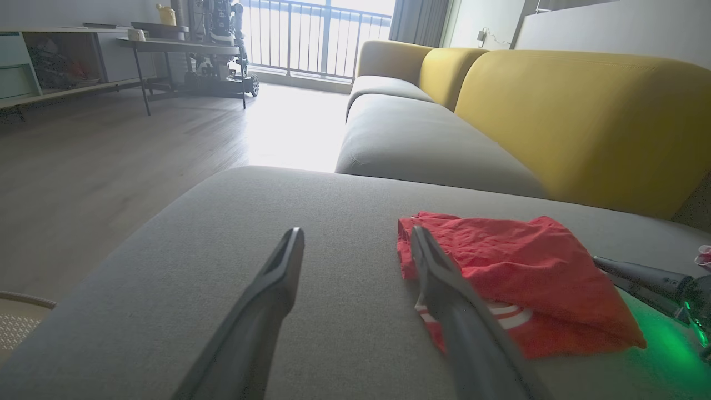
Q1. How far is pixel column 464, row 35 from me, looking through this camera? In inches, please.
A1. 91.6

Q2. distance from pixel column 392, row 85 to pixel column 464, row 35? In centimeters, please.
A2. 105.0

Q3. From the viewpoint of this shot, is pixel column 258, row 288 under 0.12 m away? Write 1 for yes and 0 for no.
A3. 1

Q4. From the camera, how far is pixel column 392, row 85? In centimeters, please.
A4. 185.5

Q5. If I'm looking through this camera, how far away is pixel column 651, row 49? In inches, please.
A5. 31.1

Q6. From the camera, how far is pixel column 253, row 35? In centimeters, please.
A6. 325.3

